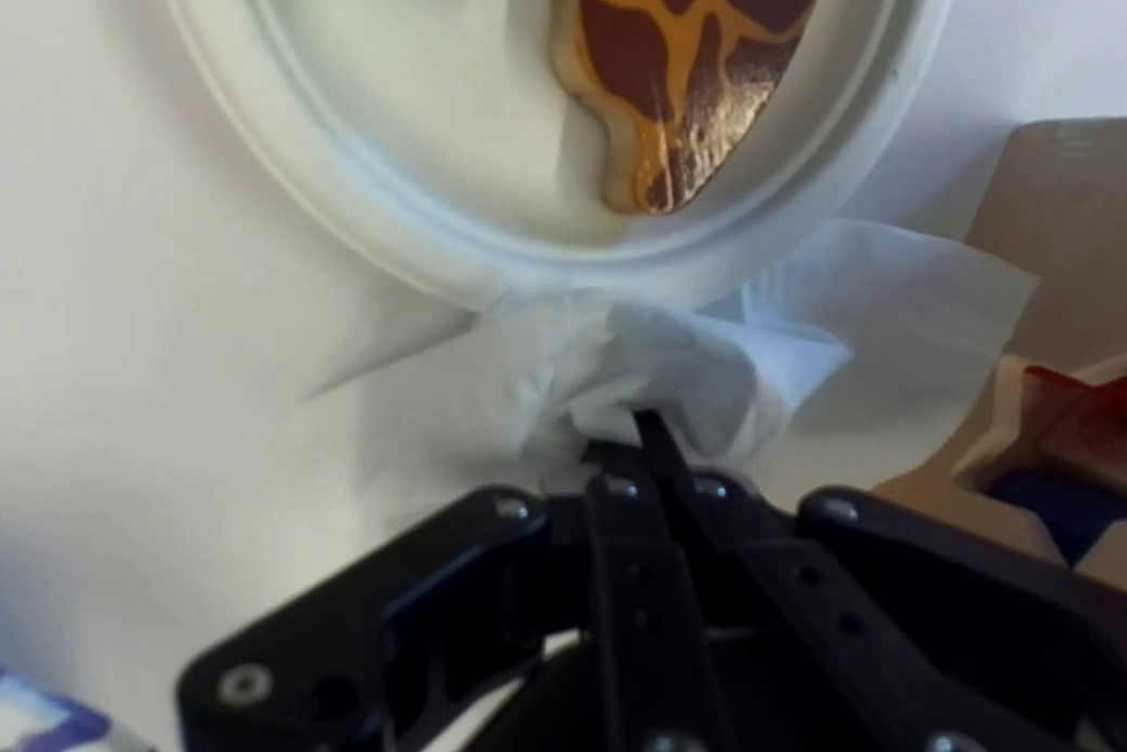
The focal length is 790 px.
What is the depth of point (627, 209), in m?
0.155
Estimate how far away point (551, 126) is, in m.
0.153
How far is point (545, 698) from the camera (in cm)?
8.6
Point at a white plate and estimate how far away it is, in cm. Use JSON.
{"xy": [402, 111], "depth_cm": 14.3}
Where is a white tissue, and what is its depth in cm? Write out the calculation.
Location: (881, 313)
Endpoints: (311, 496), (1023, 308)
Size in pixels = √((1023 − 311)² + (496 − 308)²) = 736 px
Real size ≈ 15.5 cm
Depth = focal length × real size / size in pixels = 790 × 15.5 / 736 = 16.6 cm
